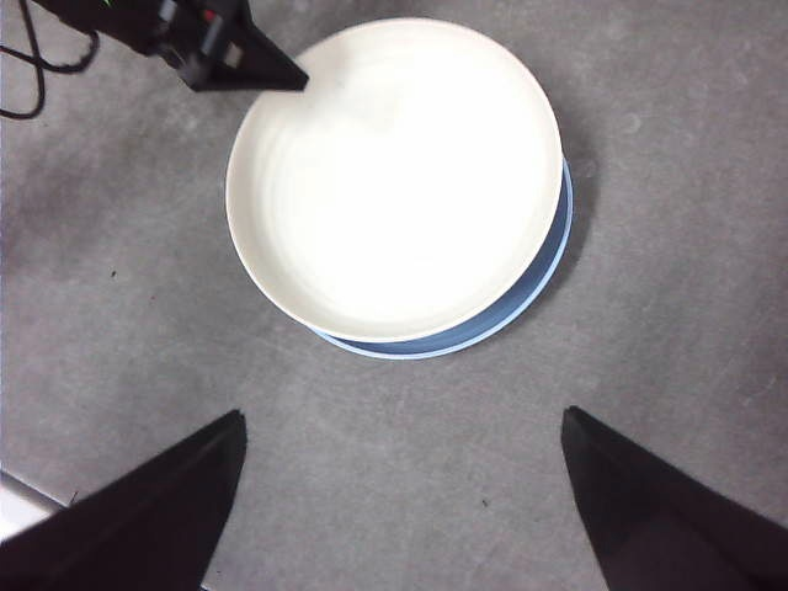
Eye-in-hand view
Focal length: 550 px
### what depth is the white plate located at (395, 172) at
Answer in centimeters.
The camera is 36.7 cm from the white plate located at (395, 172).

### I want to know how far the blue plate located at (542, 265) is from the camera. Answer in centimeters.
I'd estimate 32.8 cm.

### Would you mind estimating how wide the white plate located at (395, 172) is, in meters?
Approximately 0.201 m.

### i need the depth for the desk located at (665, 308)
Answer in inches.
Depth: 12.8 in.

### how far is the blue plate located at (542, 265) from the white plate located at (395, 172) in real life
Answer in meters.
About 0.114 m, straight-line.

